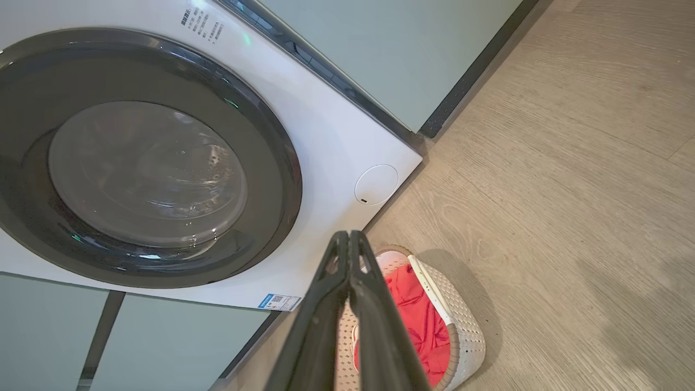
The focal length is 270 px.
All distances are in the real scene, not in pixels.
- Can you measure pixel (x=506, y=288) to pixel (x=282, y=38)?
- About 21.1 inches
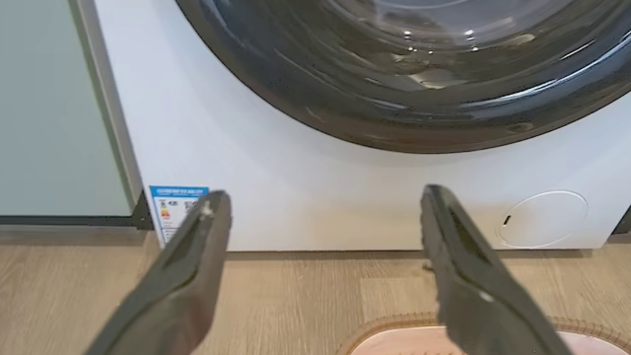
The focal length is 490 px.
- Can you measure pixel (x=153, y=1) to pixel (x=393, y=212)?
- About 14.0 inches
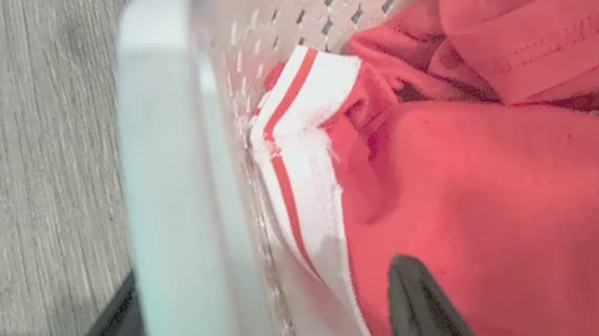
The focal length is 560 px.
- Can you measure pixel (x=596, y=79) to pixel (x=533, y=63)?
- About 0.8 inches
